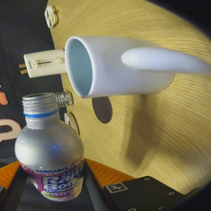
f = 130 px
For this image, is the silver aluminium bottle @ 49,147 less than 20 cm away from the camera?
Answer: yes
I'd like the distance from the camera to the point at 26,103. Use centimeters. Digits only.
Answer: 8.3
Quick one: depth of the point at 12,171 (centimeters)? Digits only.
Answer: 7.7
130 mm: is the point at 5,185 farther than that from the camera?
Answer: no
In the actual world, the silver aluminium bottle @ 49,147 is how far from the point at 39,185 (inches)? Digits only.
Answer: 2.2
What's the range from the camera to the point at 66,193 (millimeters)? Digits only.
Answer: 105
